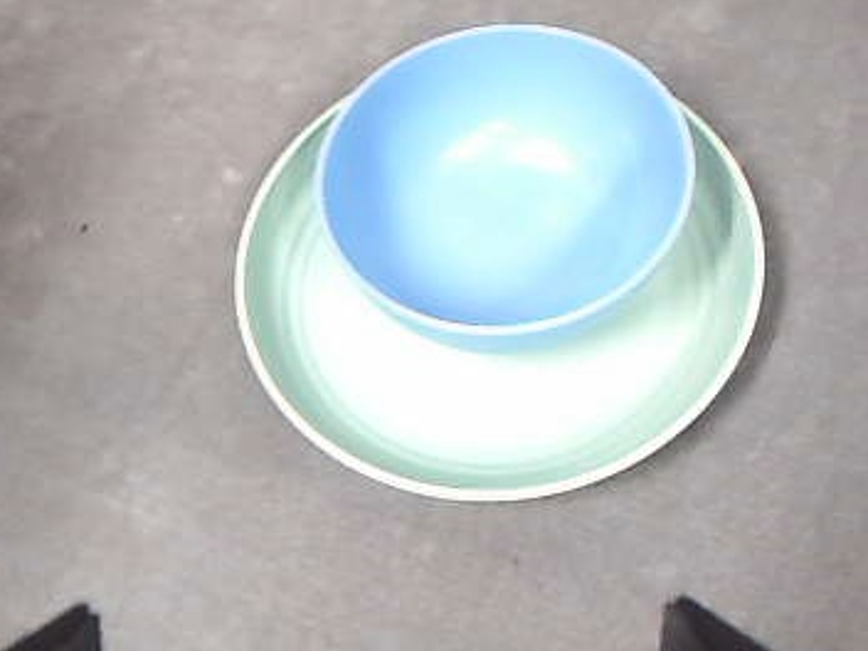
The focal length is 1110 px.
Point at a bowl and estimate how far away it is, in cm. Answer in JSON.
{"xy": [504, 173], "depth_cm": 46.9}
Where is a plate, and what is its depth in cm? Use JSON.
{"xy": [484, 400], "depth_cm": 42.5}
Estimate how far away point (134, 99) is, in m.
0.520
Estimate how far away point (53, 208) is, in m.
0.498
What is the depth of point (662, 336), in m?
0.426
